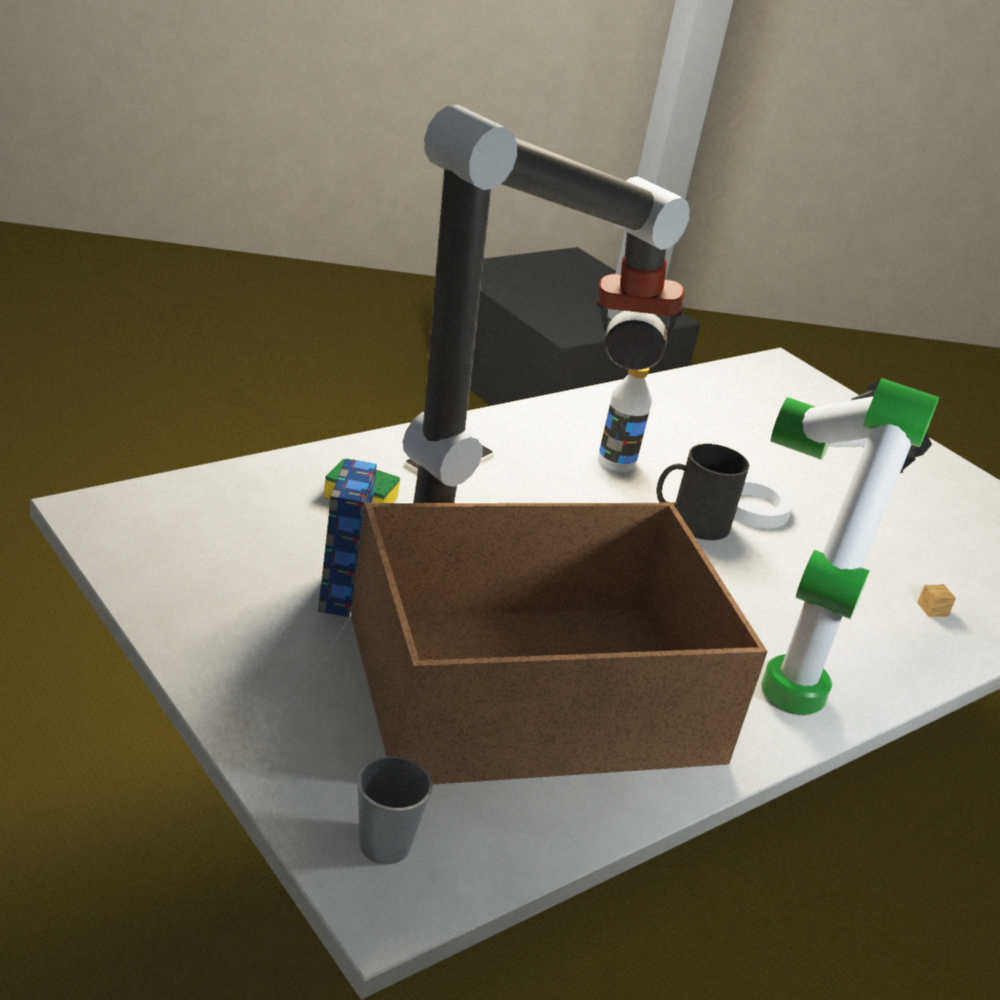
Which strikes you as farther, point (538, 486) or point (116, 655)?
point (116, 655)

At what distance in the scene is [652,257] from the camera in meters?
1.723

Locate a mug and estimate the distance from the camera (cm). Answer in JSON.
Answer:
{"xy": [708, 489], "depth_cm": 190.1}

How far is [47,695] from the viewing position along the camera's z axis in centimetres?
246.8

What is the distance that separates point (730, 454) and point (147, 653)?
2.961 ft

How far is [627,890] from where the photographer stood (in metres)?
2.290

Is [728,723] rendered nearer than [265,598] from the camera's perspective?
Yes

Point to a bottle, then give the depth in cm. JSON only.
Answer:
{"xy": [626, 423], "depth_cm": 203.0}

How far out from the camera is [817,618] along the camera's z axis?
157.5cm

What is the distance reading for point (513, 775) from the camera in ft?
4.765

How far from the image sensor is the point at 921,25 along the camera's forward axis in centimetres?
411.5

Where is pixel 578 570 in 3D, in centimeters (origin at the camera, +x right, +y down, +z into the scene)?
(10.2, 9.1, 169.9)

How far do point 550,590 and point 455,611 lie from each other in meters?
0.127

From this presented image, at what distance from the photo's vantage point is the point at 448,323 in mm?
1536

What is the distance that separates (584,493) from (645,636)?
0.350 m

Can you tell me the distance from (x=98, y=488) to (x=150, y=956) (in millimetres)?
752

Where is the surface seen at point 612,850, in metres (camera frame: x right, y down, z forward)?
(0.119, 0.371, 1.389)

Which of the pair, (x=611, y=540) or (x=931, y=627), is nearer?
(x=611, y=540)

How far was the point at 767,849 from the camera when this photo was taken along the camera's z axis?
2428 millimetres
